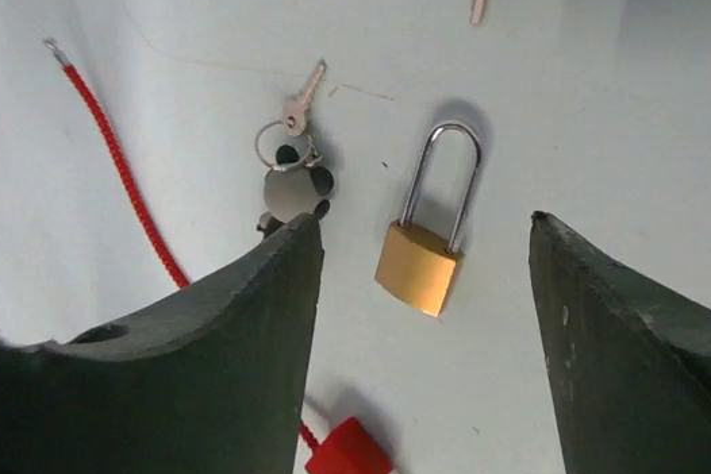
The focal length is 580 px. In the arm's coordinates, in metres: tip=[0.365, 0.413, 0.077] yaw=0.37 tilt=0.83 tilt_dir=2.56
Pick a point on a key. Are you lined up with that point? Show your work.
Key: pixel (298, 103)
Where the gripper would land if lowered vertically: (518, 174)
Error right in the picture: about -0.096 m
Error up in the picture: about 0.017 m
Picture right, in the arm's axes = (cos(yaw), sin(yaw)) = (cos(0.37), sin(0.37)) = (0.932, 0.362)
Picture up, in the arm's axes = (-sin(yaw), cos(yaw)) = (-0.362, 0.932)
Move = error right * picture right + error up * picture up = -0.096 * (0.932, 0.362) + 0.017 * (-0.362, 0.932) = (-0.096, -0.019) m
Target = tip + move = (0.365, 0.413) + (-0.096, -0.019) = (0.269, 0.394) m
Length of the move = sqrt((-0.096)^2 + (-0.019)^2) = 0.098 m
Lined up (within 0.02 m)? 0.098 >= 0.02, so no
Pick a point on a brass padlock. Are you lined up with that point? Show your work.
Brass padlock: pixel (421, 257)
Where the gripper would land if lowered vertically: (518, 174)
Error right in the picture: about -0.031 m
Error up in the picture: about -0.034 m
Picture right, in the arm's axes = (cos(yaw), sin(yaw)) = (cos(0.37), sin(0.37)) = (0.932, 0.362)
Picture up, in the arm's axes = (-sin(yaw), cos(yaw)) = (-0.362, 0.932)
Move = error right * picture right + error up * picture up = -0.031 * (0.932, 0.362) + (-0.034) * (-0.362, 0.932) = (-0.017, -0.043) m
Target = tip + move = (0.365, 0.413) + (-0.017, -0.043) = (0.348, 0.370) m
Length of the move = sqrt((-0.017)^2 + (-0.043)^2) = 0.046 m
Lined up (within 0.02 m)? 0.046 >= 0.02, so no
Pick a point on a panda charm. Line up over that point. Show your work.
Panda charm: pixel (298, 189)
Where the gripper would land if lowered vertically: (518, 174)
Error right in the picture: about -0.088 m
Error up in the picture: about -0.016 m
Picture right, in the arm's axes = (cos(yaw), sin(yaw)) = (cos(0.37), sin(0.37)) = (0.932, 0.362)
Picture up, in the arm's axes = (-sin(yaw), cos(yaw)) = (-0.362, 0.932)
Move = error right * picture right + error up * picture up = -0.088 * (0.932, 0.362) + (-0.016) * (-0.362, 0.932) = (-0.076, -0.047) m
Target = tip + move = (0.365, 0.413) + (-0.076, -0.047) = (0.289, 0.366) m
Length of the move = sqrt((-0.076)^2 + (-0.047)^2) = 0.089 m
Lined up already (within 0.02 m)? 0.089 >= 0.02, so no
